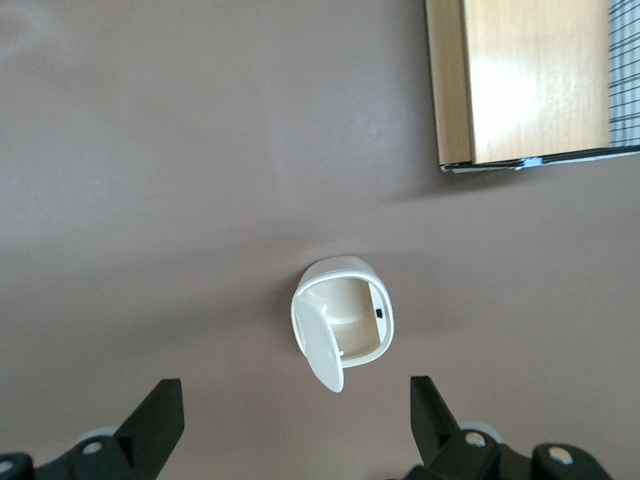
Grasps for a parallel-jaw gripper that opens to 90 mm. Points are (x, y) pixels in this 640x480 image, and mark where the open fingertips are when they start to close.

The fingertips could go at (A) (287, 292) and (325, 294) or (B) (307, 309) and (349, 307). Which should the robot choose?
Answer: A

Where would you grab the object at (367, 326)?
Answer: [[288, 304], [329, 301]]

